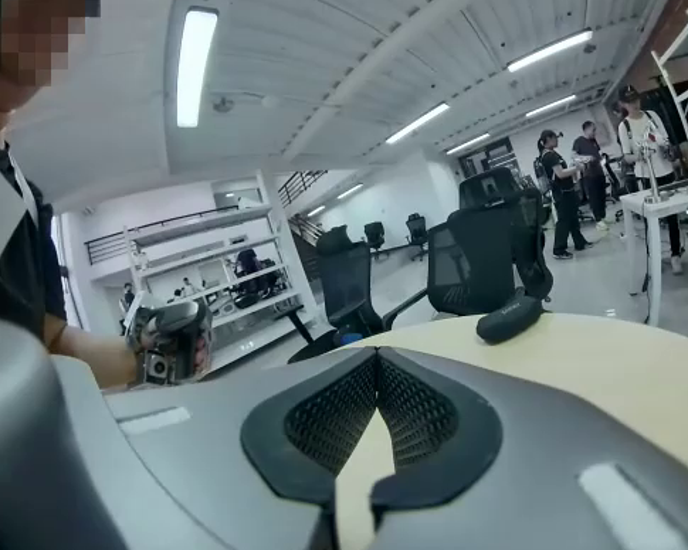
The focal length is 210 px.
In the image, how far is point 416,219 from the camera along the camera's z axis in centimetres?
435.1

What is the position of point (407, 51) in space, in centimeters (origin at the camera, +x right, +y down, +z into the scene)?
(58.1, -231.6, 144.3)

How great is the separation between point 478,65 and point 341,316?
11.289 feet

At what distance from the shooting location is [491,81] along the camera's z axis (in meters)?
1.914

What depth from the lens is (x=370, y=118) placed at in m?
2.774

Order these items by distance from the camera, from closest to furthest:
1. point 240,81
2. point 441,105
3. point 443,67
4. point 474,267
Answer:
1. point 474,267
2. point 240,81
3. point 443,67
4. point 441,105

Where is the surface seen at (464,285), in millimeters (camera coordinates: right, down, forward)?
(553, 62, 895)

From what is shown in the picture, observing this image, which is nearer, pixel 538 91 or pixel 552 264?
pixel 552 264

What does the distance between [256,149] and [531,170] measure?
18.920ft

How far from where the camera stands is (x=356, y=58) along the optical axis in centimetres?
149.8

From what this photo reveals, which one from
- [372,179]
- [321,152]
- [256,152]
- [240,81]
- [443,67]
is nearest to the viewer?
[240,81]

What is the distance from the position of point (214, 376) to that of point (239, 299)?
963mm

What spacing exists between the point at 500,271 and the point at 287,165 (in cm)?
366.1

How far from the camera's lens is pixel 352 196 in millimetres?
5199

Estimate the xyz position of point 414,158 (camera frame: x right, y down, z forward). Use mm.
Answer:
(1457, -2466, 3904)

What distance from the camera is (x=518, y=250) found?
2.800 ft

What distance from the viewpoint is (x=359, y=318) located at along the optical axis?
1.043m

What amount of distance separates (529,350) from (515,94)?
16.004 ft

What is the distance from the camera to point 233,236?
24.295 ft

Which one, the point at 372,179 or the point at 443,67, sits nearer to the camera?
the point at 443,67

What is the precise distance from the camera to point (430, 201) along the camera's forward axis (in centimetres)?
403.8

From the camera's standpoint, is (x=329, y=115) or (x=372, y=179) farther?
(x=372, y=179)

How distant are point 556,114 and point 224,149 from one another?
6.626m
